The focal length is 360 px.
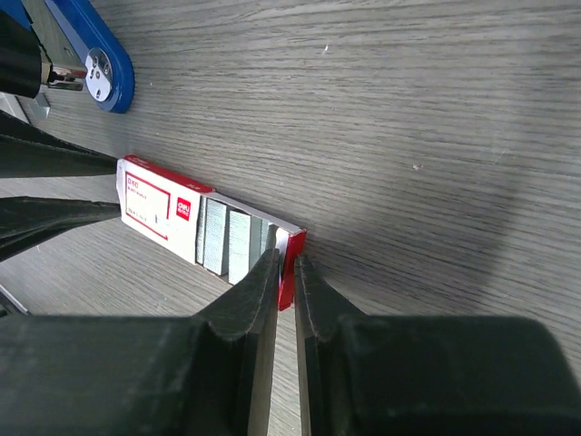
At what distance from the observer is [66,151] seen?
0.599ft

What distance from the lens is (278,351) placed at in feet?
0.563

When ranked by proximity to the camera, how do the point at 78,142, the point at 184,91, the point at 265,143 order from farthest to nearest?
1. the point at 78,142
2. the point at 184,91
3. the point at 265,143

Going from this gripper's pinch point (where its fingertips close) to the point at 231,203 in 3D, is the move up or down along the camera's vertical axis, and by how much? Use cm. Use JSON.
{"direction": "up", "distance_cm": 2.4}

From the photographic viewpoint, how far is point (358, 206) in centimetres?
13.2

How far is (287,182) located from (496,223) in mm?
78

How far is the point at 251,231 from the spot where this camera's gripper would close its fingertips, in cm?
2.0

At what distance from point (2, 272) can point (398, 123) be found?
496 millimetres

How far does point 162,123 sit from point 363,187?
11.9 centimetres

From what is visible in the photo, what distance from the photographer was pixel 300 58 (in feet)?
0.438

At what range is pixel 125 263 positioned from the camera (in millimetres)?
241

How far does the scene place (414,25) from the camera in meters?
0.108

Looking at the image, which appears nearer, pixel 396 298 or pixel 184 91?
pixel 396 298

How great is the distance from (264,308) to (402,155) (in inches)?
2.67

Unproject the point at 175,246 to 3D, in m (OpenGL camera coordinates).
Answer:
(-0.060, -0.015, -0.182)

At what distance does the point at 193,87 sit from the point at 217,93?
17mm

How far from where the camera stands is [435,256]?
0.119m

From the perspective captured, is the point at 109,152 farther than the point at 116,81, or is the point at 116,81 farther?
the point at 109,152

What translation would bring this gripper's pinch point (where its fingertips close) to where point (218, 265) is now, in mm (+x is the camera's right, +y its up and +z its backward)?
(-32, -5, -18)

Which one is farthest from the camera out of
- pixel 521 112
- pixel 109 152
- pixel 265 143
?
pixel 109 152

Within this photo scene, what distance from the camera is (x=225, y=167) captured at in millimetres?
167

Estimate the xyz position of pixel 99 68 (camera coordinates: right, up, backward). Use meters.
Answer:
(-0.107, 0.083, -0.196)

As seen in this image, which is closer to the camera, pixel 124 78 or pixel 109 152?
pixel 124 78

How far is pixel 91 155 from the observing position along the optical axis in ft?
0.643

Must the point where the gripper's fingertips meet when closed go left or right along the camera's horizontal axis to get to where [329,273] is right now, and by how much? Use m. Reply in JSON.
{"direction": "right", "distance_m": 0.018}

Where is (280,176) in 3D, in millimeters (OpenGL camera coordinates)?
(-5, 17, -150)

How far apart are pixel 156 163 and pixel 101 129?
0.197 ft
